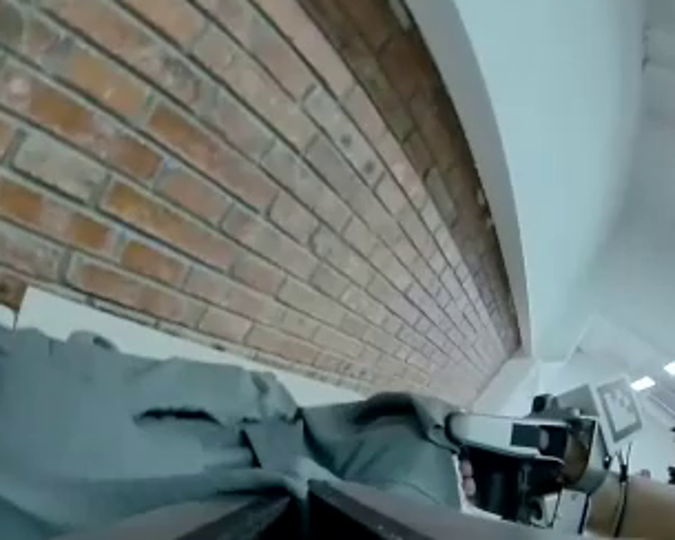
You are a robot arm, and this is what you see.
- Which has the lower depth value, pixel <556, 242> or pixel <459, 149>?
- Pixel <459, 149>
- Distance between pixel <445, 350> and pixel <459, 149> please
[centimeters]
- 91.0 cm
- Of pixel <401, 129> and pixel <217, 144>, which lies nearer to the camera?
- Pixel <217, 144>
